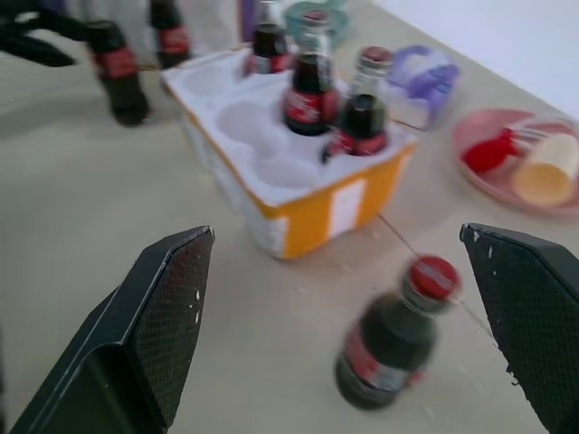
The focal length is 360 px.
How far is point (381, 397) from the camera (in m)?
0.267
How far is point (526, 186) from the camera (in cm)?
41.8
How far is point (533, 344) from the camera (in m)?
0.071
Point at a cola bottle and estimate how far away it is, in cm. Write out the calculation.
Position in the image: (113, 58)
Endpoints: (101, 20), (135, 125)
Span in pixels = √((135 − 101)² + (125 − 20)²) = 110 px
True span ≈ 13.7 cm
Distance from the camera = focal length × true span / span in pixels = 360 × 13.7 / 110 = 44.8 cm
